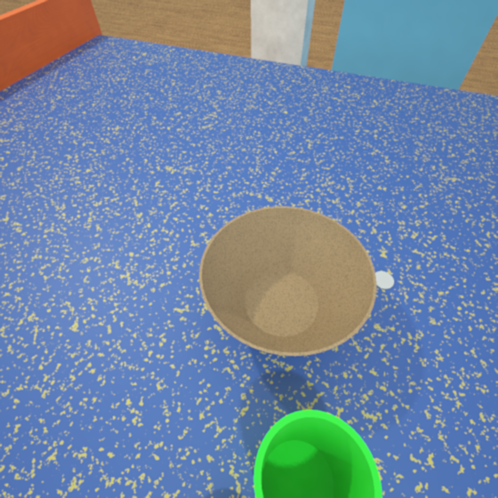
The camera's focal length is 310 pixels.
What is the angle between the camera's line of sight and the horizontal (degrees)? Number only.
53
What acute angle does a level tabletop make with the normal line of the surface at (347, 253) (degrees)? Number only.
27
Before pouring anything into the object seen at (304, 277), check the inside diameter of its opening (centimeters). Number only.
16.2
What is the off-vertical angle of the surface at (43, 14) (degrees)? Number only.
0
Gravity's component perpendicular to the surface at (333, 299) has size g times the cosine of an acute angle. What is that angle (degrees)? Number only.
55
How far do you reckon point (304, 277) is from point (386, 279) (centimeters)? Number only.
9.7
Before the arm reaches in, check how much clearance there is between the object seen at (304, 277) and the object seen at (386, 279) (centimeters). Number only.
5.9
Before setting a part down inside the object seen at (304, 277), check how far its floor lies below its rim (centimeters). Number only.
6.6
